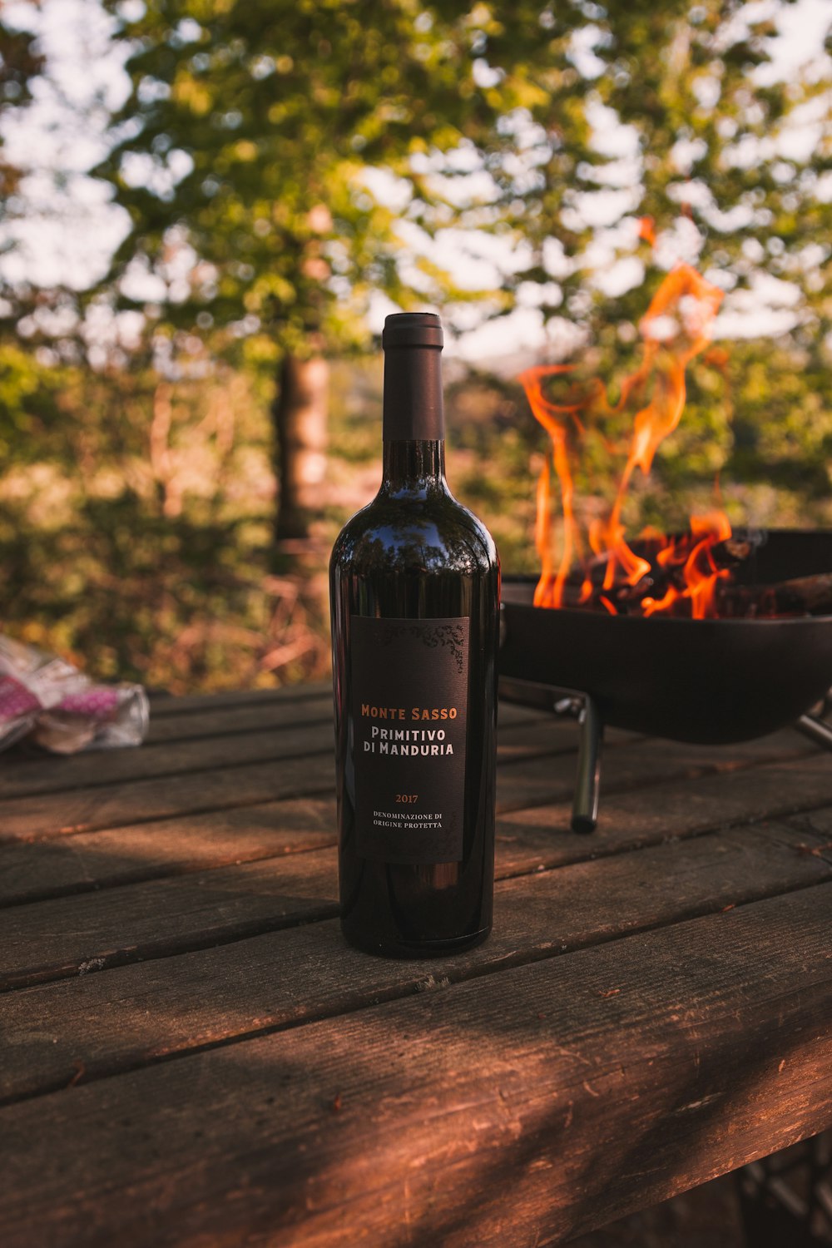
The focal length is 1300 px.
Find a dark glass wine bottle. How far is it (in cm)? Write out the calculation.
Location: (414, 681)
Opposite edges: (414, 312), (414, 956)
Span in the image = 956 - 312 = 644 px
Physical span ≈ 31.0 cm
Distance from the camera = focal length * physical span / span in the image = 1300 * 31.0 / 644 = 62.6 cm
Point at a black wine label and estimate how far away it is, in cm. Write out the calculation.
Location: (408, 738)
Opposite edges: (408, 621), (411, 863)
Span in the image = sqrt((411 - 408)^2 + (863 - 621)^2) = 242 px
Physical span ≈ 11.6 cm
Distance from the camera = focal length * physical span / span in the image = 1300 * 11.6 / 242 = 62.3 cm
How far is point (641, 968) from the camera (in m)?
0.64
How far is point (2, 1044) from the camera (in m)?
0.58
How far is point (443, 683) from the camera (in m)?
0.62
